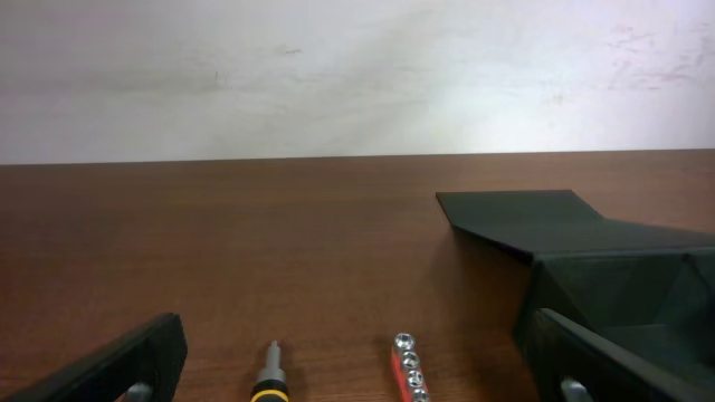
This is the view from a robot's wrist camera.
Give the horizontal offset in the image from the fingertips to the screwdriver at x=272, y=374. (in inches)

left: 2 inches

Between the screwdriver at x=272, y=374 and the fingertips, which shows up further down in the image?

the screwdriver at x=272, y=374

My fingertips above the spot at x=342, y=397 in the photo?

yes

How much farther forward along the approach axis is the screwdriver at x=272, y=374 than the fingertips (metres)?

0.10 metres

